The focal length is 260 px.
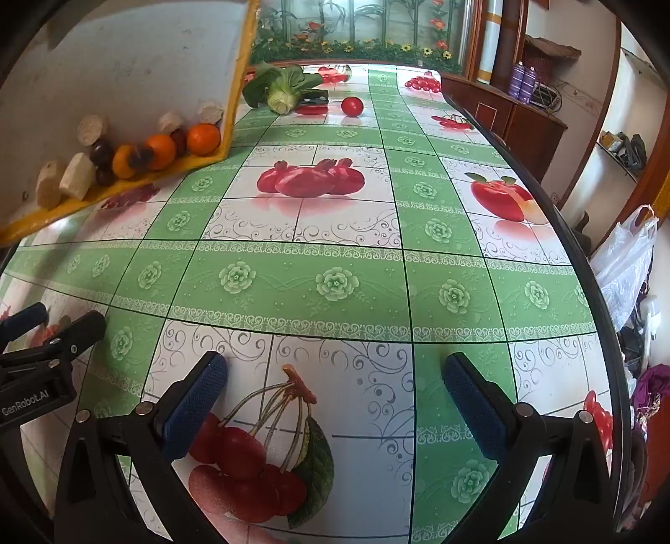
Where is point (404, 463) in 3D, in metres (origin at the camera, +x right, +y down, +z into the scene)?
(0.030, 0.077, 0.084)

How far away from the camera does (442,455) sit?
0.278 ft

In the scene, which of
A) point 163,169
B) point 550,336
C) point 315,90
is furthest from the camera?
point 315,90

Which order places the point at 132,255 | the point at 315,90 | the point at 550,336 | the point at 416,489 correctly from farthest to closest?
the point at 315,90 > the point at 132,255 > the point at 550,336 > the point at 416,489

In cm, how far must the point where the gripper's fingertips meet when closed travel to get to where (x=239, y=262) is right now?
7.6

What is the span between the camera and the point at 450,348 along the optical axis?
115mm

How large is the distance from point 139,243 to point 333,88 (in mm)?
443

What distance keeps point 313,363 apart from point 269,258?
69 millimetres

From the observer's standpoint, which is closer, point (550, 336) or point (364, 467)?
point (364, 467)

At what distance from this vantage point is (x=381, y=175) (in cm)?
20.2

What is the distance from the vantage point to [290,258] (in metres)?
0.149

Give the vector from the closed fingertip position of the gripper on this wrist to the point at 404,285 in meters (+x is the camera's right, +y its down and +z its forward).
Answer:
(0.038, -0.033, 0.009)

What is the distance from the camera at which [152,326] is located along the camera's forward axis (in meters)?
0.120

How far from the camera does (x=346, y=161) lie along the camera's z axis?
0.709ft

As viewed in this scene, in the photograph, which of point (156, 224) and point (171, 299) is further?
point (156, 224)

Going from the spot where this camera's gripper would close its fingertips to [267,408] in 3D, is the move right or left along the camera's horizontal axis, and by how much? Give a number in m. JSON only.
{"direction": "left", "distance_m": 0.029}

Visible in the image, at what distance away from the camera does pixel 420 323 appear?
124mm

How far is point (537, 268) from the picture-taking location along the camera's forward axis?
0.476ft

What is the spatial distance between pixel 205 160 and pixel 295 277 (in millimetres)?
176

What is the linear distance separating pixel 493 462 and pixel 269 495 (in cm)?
10.1

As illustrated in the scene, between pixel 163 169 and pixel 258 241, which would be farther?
pixel 163 169

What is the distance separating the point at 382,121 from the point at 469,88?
3.587 ft

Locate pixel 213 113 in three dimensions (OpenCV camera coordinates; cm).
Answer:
(-12.2, -16.9, 20.2)

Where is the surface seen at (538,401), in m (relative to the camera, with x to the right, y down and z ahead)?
(0.110, 0.065, 0.093)

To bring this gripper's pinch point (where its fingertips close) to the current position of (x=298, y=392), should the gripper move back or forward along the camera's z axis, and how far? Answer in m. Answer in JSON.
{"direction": "back", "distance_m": 0.026}

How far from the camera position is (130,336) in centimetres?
11.5

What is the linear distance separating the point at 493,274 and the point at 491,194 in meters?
0.101
